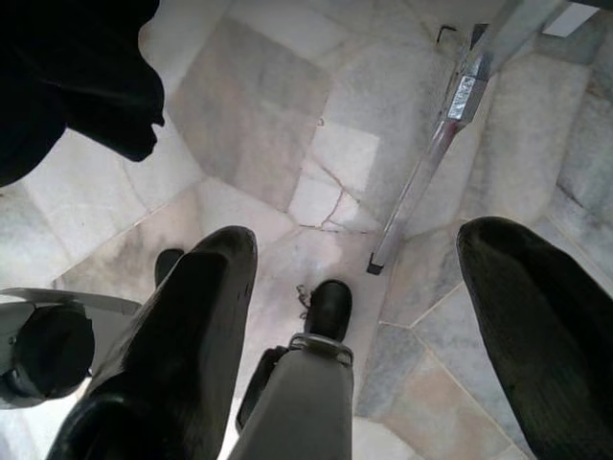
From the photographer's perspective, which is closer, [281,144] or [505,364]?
[505,364]

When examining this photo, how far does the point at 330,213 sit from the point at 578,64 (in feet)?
1.523

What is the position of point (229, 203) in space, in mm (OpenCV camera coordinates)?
(-132, -42, 683)

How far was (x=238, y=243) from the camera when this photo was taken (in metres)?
0.088

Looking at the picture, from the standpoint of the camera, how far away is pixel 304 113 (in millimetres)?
667

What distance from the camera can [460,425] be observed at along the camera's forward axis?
643 millimetres

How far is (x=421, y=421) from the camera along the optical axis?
65.2 centimetres

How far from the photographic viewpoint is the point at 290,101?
669 mm

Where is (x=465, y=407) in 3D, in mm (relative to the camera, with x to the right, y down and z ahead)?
(266, 298, 641)

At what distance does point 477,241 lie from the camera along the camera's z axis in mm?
91

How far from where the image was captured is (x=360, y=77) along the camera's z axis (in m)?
0.654

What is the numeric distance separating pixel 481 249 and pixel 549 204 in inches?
25.68

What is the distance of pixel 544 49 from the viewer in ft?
2.046

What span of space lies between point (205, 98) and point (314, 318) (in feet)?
1.398

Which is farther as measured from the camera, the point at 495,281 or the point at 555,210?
the point at 555,210

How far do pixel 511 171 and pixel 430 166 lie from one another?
1.052 feet

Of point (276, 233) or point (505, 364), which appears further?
point (276, 233)

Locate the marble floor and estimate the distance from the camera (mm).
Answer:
(268,126), 674 mm
